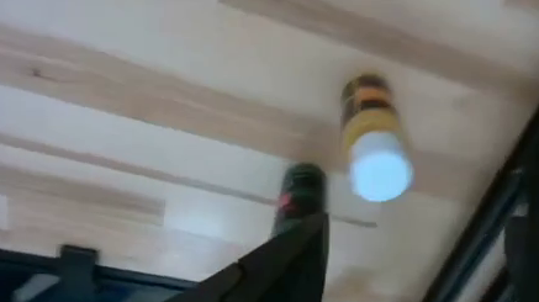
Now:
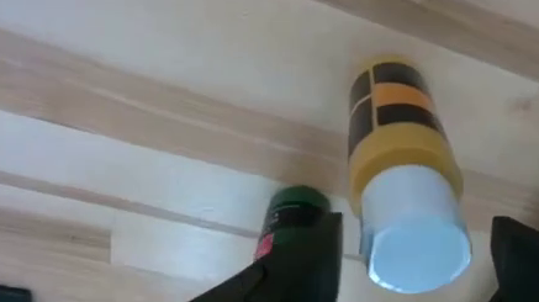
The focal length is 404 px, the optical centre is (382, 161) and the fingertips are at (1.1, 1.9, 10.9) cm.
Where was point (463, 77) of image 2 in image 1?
[418, 84]
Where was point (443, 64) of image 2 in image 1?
[404, 76]
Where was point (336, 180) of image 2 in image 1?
[331, 158]
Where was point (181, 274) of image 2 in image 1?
[216, 235]
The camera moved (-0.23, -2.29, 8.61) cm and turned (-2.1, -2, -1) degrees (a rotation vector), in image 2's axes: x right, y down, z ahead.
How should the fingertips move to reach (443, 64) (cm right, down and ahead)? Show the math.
Same point in image 1: (404, 76)
Lens distortion: small
Corrected for the turn = (404, 76) rotated by (2.1, 2, 1) degrees = (420, 61)
Shift in x = 420 − 443 = -23 px
Pixels from centre = 420 − 382 = 38 px
Depth = (focal length × move right − pixels from centre × move ahead) / shift = (404 × (-0.23) − 38 × 8.61) / (-23) = (-92.92 − 327.18) / (-23) = -420.1 / (-23) = 18.3 cm
Right of the camera = (x − centre x) × depth / focal length = (443 − 382) × 18.3 / 404 = 2.8 cm
Down from the camera = (y − centre y) × depth / focal length = (64 − 161) × 18.3 / 404 = -4.4 cm
Offset = (right, down, depth) − fingertips = (2.8, -4.4, 18.3) − (1.1, 1.9, 10.9) = (1.7, -6.3, 7.4) cm
If I closed now, would that point be between the fingertips? no
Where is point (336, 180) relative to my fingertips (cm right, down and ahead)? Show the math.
Same point in image 1: (331, 158)
Lens distortion: small
Corrected for the turn = (331, 158) rotated by (2.1, 2, 1) degrees = (345, 142)
Shift in y = 142 − 180 = -38 px
Pixels from centre = 142 − 161 = -19 px
Depth = (focal length × move down − pixels from centre × move ahead) / shift = (404 × (-2.29) − (-19) × 8.61) / (-38) = (-925.16 − (-163.59)) / (-38) = -761.57 / (-38) = 20.0 cm
Right of the camera = (x − centre x) × depth / focal length = (336 − 382) × 20.0 / 404 = -2.3 cm
Down from the camera = (y − centre y) × depth / focal length = (180 − 161) × 20.0 / 404 = 0.9 cm
Offset = (right, down, depth) − fingertips = (-2.3, 0.9, 20.0) − (1.1, 1.9, 10.9) = (-3.4, -1.0, 9.1) cm
If I closed now, would that point be between the fingertips? no
